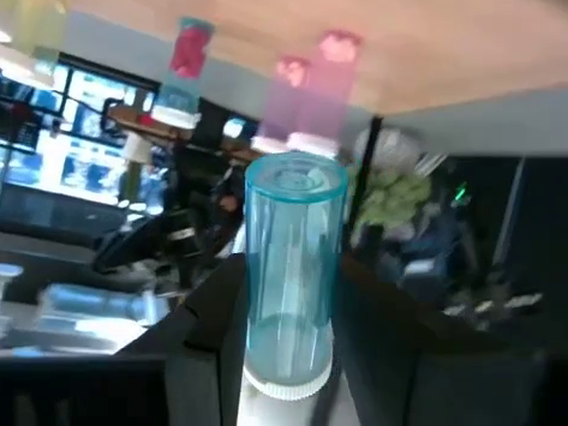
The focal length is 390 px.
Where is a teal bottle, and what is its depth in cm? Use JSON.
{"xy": [291, 270], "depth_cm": 9.5}
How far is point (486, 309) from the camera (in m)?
0.72
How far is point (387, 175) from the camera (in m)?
0.53
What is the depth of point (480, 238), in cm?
79.5
